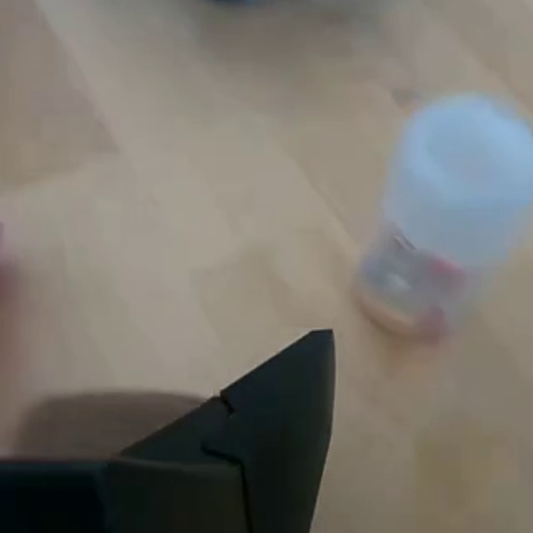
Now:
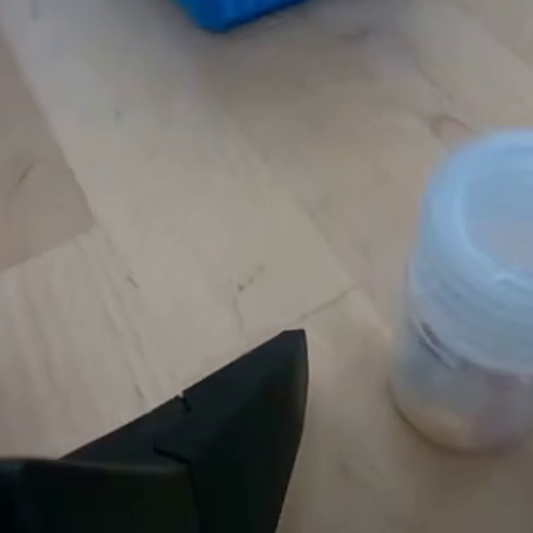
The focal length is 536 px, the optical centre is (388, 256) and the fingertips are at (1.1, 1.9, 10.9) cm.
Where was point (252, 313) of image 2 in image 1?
[250, 230]
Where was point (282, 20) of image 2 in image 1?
out of view
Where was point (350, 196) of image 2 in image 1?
[329, 146]
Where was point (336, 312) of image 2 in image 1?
[318, 235]
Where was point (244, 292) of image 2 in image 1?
[242, 213]
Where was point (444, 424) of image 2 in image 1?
[399, 315]
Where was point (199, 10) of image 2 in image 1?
out of view
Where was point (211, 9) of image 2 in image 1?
out of view
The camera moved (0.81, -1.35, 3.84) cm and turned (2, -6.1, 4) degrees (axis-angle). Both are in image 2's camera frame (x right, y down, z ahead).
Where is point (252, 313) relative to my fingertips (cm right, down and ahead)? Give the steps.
In image 1: (250, 230)
Lens distortion: small
Corrected for the turn = (250, 230) rotated by (-2, 6.1, -4) degrees = (309, 257)
Parallax in x = 309 − 252 = 57 px
Pixels from centre = 309 − 388 = -79 px
Depth = (focal length × move right − pixels from centre × move ahead) ÷ parallax = (536 × 0.81 − (-79) × 3.84) ÷ 57 = (434.16 − (-303.36)) ÷ 57 = 737.52 ÷ 57 = 12.9 cm
Right of the camera = (x − centre x) × depth ÷ focal length = (252 − 388) × 12.9 ÷ 536 = -3.3 cm
Down from the camera = (y − centre y) × depth ÷ focal length = (313 − 256) × 12.9 ÷ 536 = 1.4 cm
From the fingertips = (right, down, depth) − fingertips = (-3.3, 1.4, 12.9) − (1.1, 1.9, 10.9) = (-4.4, -0.5, 2.0) cm
Between the fingers? no
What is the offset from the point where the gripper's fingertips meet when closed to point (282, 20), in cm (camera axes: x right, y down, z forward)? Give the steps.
In image 1: out of view, so can't triangulate
Depth ≈ 19.3 cm
Right of the camera = (x − centre x) × depth ÷ focal length = (282 − 388) × 19.3 ÷ 536 = -3.8 cm
Down from the camera = (y − centre y) × depth ÷ focal length = (20 − 256) × 19.3 ÷ 536 = -8.5 cm
From the fingertips = (right, down, depth) − fingertips = (-3.8, -8.5, 19.3) − (1.1, 1.9, 10.9) = (-4.9, -10.4, 8.4) cm
Between the fingers? no
